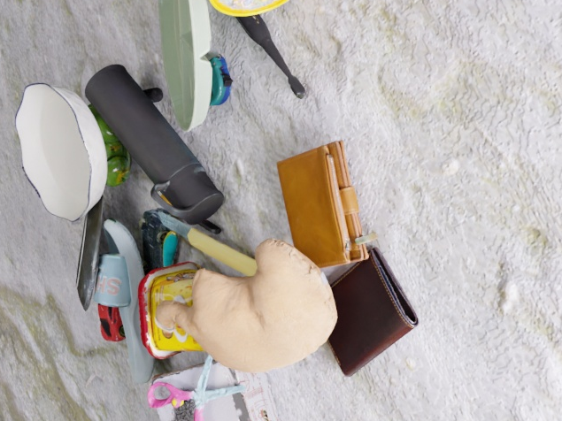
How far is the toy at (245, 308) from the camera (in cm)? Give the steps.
Edges: (161, 328), (312, 262)
True span across the view: about 18.5 cm
Span in the image = sqrt((312 - 161)^2 + (328 - 262)^2) = 165 px
Focal length: about 810 px
Distance = focal length * true span / span in the image = 810 * 18.5 / 165 = 90.8 cm
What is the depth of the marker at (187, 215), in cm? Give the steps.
Edges: (157, 196), (223, 198)
True span across the view: about 8.9 cm
Span in the image = sqrt((223 - 157)^2 + (198 - 196)^2) = 66 px
Distance = focal length * true span / span in the image = 810 * 8.9 / 66 = 109.2 cm
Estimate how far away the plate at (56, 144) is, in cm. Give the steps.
Edges: (47, 84), (72, 221)
True span across the view: about 20.3 cm
Span in the image = sqrt((72 - 47)^2 + (221 - 84)^2) = 139 px
Distance = focal length * true span / span in the image = 810 * 20.3 / 139 = 118.3 cm
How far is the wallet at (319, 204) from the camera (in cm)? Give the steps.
Edges: (305, 152), (341, 266)
True span across the view: about 13.0 cm
Span in the image = sqrt((341 - 305)^2 + (266 - 152)^2) = 120 px
Distance = focal length * true span / span in the image = 810 * 13.0 / 120 = 87.8 cm
